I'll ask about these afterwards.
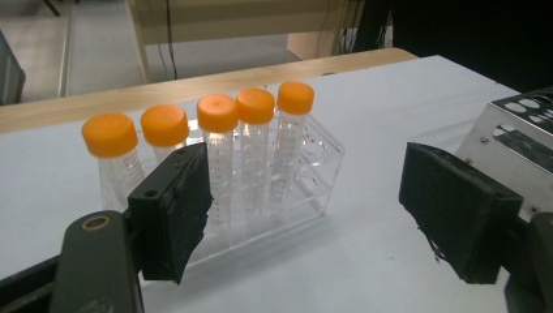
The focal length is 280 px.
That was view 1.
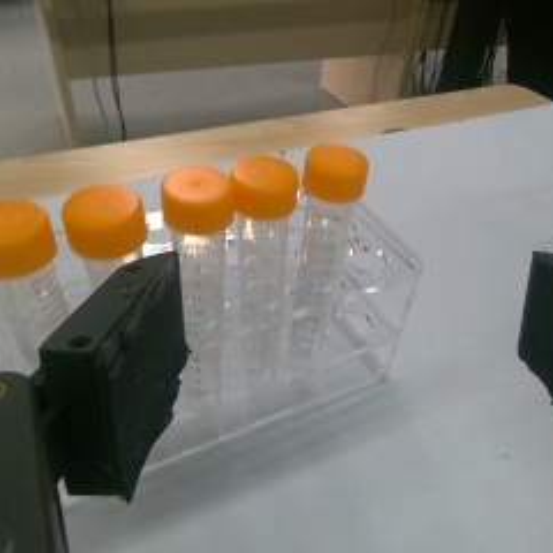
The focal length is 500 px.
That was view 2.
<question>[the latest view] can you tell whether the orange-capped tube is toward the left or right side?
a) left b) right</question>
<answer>a) left</answer>
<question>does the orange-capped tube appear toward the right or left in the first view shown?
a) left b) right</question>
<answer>a) left</answer>
